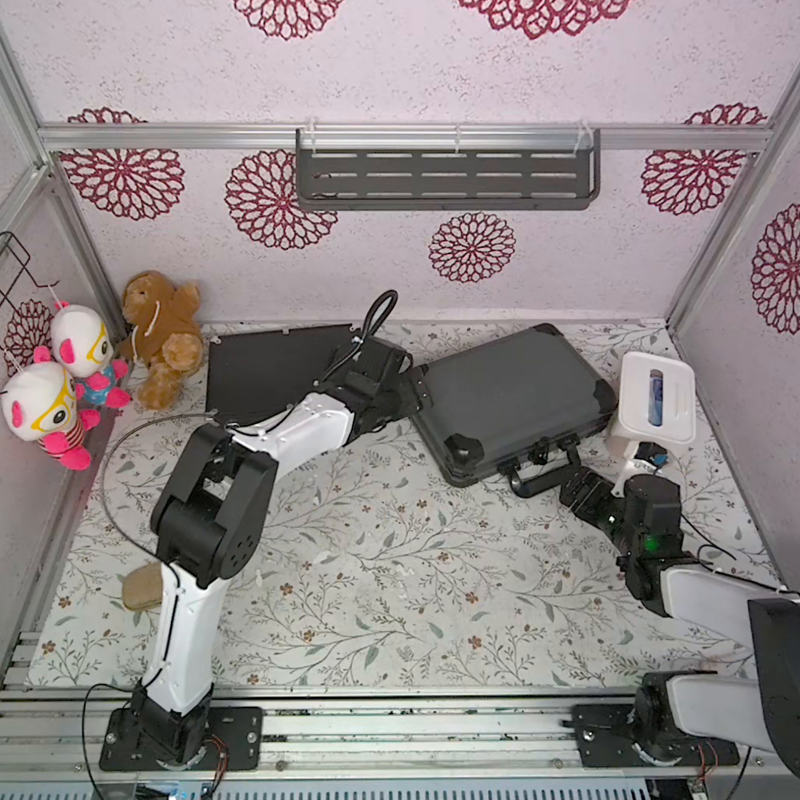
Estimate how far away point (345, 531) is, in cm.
94.7
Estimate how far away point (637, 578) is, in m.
0.692
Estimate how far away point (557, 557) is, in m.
0.920
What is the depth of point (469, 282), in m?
1.220
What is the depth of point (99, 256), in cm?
113.3
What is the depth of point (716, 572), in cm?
61.0
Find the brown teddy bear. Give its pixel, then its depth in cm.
(165, 341), 100.2 cm
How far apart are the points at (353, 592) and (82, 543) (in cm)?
44.3
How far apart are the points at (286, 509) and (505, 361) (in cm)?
46.4
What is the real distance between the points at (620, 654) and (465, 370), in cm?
49.3
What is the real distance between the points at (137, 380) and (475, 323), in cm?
70.3
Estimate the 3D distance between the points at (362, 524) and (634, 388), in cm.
53.7
